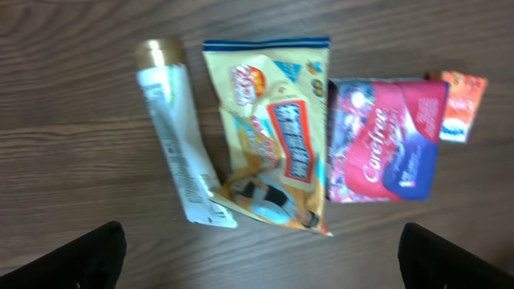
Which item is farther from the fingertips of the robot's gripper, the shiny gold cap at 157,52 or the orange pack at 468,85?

The orange pack.

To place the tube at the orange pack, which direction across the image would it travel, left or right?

Right.

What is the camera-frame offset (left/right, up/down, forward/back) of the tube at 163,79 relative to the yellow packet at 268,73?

0.099 m left, then 0.010 m down, then 0.014 m back.

